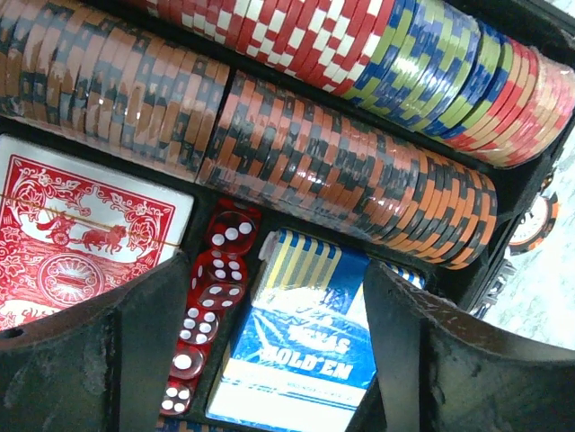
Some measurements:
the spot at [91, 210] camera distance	13.5 cm
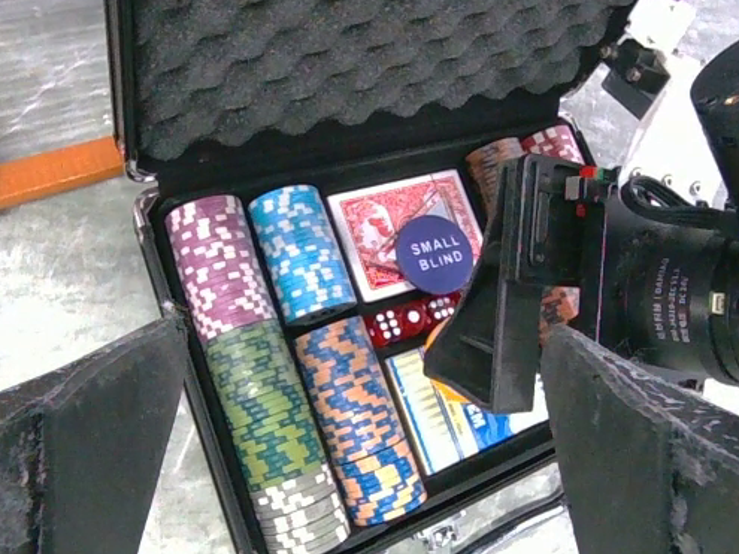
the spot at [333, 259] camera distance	33.7 cm
